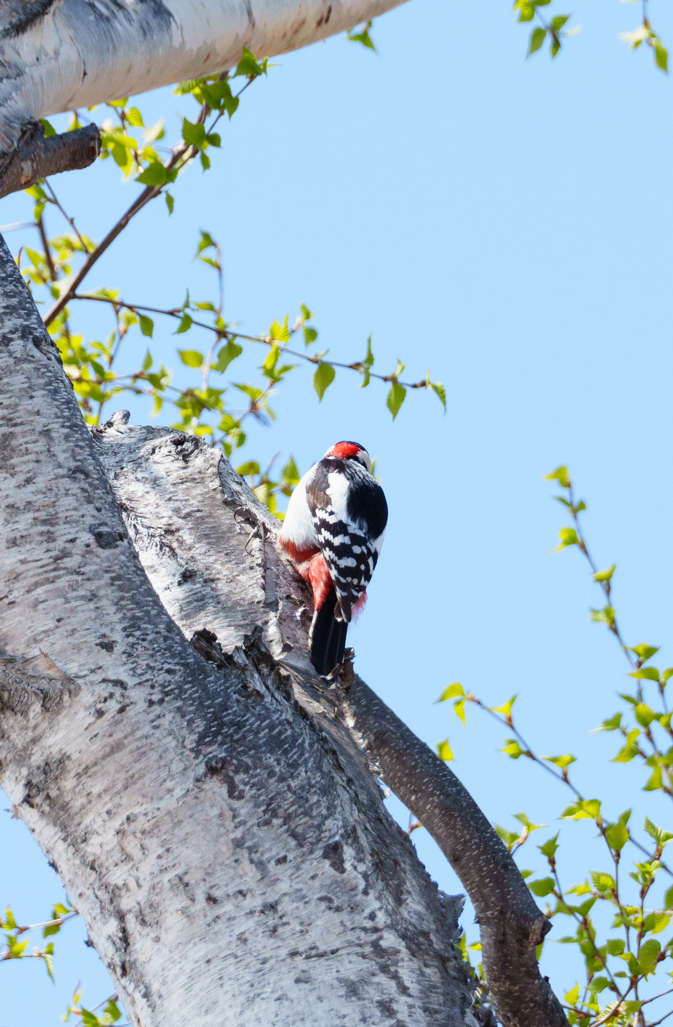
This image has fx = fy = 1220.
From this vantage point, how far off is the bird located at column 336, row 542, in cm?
106.3 centimeters
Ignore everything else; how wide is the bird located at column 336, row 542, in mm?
91 millimeters
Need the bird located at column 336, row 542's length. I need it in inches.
8.3 inches
